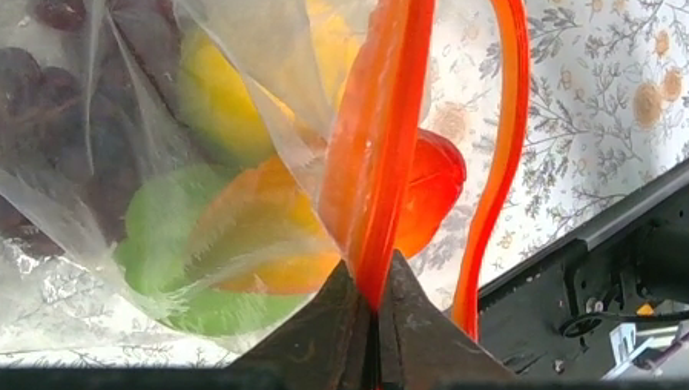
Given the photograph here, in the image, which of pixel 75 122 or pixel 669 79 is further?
pixel 669 79

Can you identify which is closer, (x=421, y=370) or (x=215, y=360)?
(x=421, y=370)

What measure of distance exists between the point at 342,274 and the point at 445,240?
0.312m

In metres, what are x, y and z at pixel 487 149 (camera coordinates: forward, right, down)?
(0.442, 0.097, -0.031)

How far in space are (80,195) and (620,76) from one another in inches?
16.52

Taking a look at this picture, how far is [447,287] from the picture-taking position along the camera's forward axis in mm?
434

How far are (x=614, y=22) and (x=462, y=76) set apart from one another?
0.168 metres

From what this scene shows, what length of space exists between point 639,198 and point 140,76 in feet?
1.429

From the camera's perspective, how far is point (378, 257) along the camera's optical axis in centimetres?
11.2

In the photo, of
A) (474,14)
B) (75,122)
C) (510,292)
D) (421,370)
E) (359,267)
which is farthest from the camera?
(510,292)

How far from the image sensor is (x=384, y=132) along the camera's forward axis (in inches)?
4.74

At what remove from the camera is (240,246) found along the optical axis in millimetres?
204

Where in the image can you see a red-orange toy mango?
[267, 224]

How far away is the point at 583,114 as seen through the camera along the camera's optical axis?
49.3 cm

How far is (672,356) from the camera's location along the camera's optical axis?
58.7 centimetres

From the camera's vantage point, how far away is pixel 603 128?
20.03 inches

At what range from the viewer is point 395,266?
0.129 metres

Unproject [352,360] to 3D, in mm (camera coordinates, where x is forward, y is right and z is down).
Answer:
(87, 1, 21)
